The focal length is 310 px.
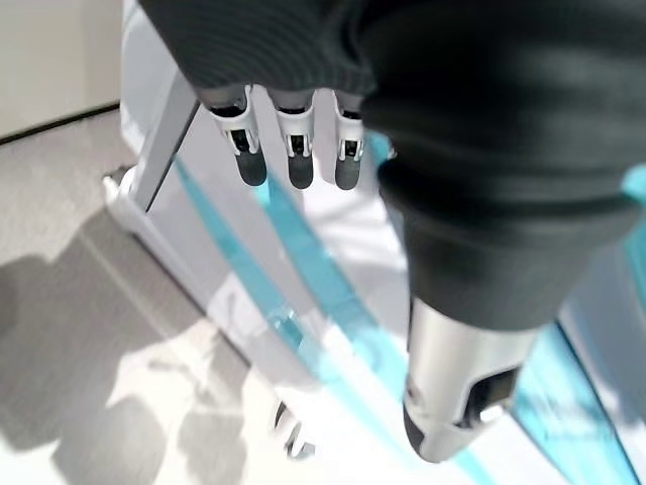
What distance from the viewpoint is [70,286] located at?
0.534 meters

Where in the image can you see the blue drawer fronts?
[329, 273]

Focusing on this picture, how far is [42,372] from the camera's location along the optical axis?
1.649 ft

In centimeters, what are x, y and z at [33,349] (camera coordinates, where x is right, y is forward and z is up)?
(-44.8, 50.0, -13.1)

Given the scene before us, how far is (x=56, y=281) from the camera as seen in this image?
0.525 meters

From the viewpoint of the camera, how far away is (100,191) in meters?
0.570

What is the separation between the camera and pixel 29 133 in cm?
52.7

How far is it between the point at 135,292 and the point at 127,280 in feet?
0.085

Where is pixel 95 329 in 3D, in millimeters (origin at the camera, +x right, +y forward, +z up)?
(-383, 546, -109)

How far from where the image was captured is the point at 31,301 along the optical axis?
507 millimetres

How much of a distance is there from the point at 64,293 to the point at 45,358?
0.105m

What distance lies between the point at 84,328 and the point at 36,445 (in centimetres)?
18.0

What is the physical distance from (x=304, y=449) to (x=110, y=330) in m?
0.431

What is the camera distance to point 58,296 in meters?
0.525

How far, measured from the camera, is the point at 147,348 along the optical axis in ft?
1.921
